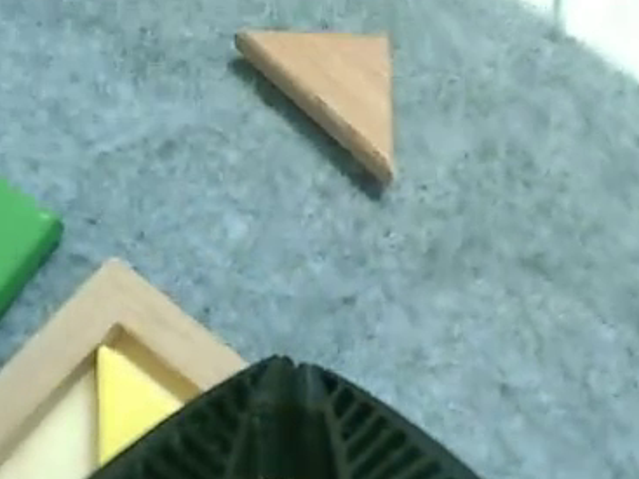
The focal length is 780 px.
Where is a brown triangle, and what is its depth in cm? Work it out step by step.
Position in the image: (336, 75)
Edges: (308, 113), (380, 35)
Size in pixels = √((380 - 308)² + (113 - 35)²) = 106 px
Real size ≈ 2.5 cm
Distance from the camera = focal length · real size / size in pixels = 780 · 2.5 / 106 = 18.4 cm
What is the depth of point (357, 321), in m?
0.164
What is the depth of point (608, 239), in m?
0.177
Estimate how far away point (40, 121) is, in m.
0.170
